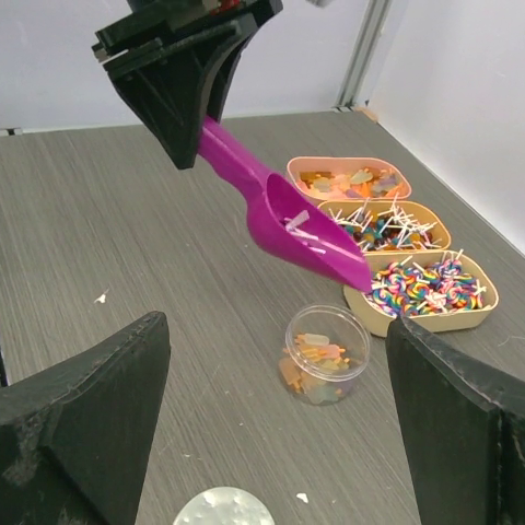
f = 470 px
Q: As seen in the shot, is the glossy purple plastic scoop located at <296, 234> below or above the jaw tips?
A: above
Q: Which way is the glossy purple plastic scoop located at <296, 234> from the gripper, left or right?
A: right
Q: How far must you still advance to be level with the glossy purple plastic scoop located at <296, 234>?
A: around 0.160 m
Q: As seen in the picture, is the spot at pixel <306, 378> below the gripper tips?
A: yes
